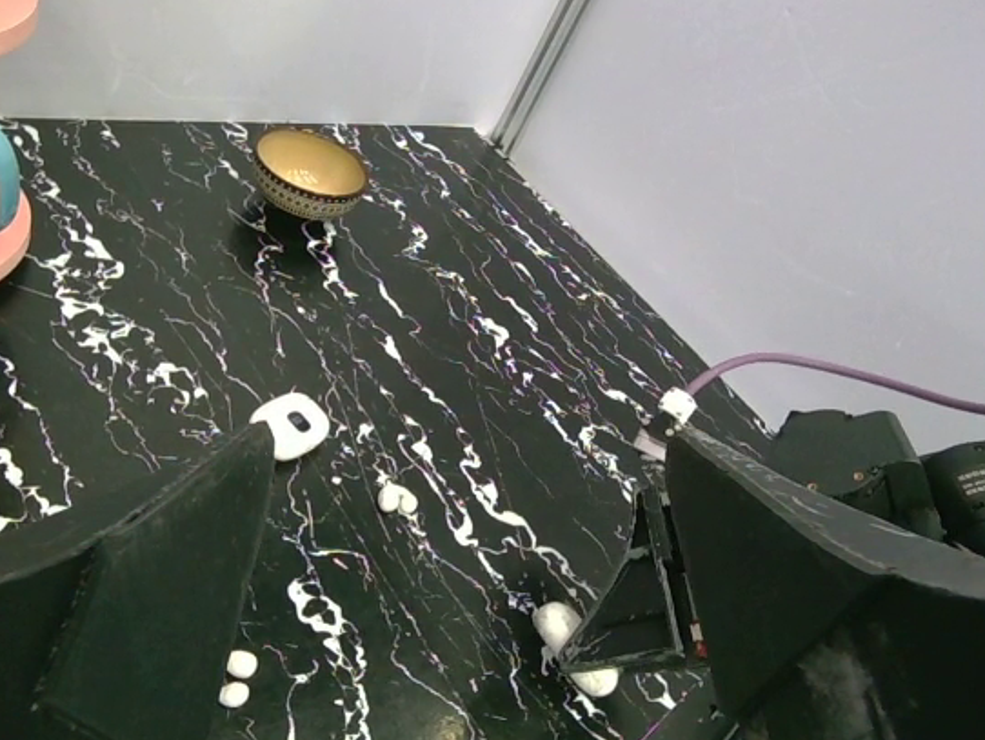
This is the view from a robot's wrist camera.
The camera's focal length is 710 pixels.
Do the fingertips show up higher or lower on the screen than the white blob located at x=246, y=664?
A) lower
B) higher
B
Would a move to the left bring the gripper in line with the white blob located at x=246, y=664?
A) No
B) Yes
B
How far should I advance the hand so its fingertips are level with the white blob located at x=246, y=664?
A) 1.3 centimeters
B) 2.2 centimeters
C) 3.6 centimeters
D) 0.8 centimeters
C
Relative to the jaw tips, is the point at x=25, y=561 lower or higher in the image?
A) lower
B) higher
A
